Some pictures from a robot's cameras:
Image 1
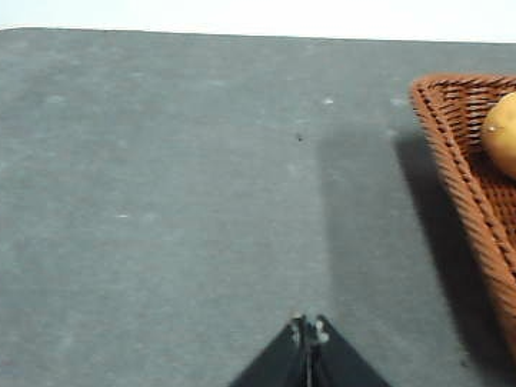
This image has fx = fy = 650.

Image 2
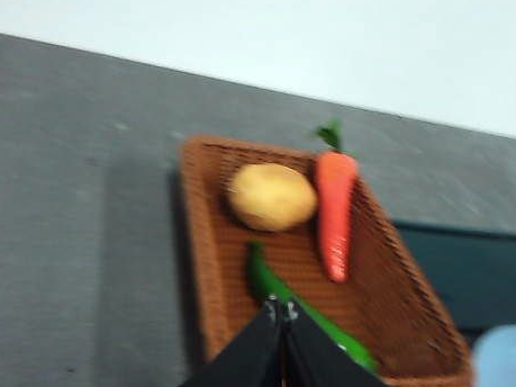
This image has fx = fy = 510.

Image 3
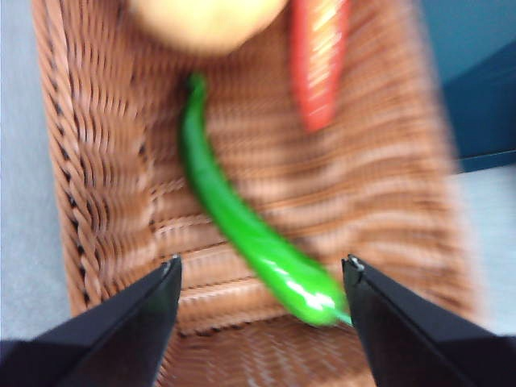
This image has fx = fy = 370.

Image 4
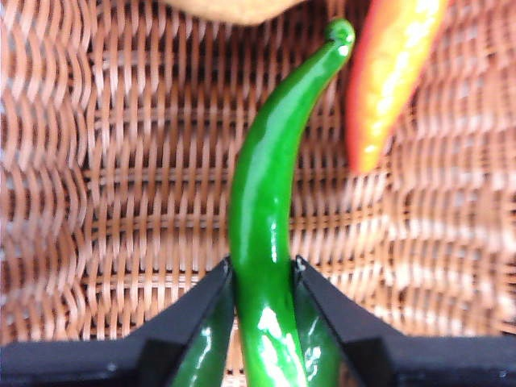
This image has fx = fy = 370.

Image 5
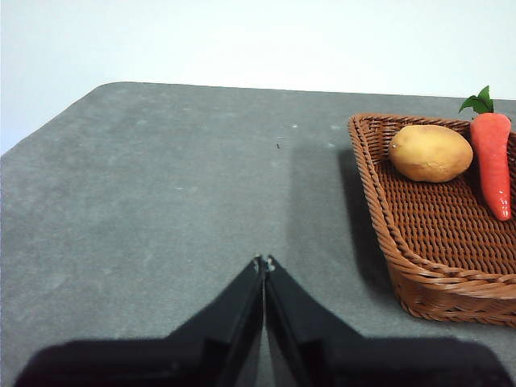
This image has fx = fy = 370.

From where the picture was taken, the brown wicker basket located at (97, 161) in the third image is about 17.9 cm away.
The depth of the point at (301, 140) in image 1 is 49.5 cm.
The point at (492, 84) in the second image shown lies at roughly 89.7 cm from the camera.
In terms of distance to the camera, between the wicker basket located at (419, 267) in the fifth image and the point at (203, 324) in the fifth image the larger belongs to the wicker basket located at (419, 267) in the fifth image.
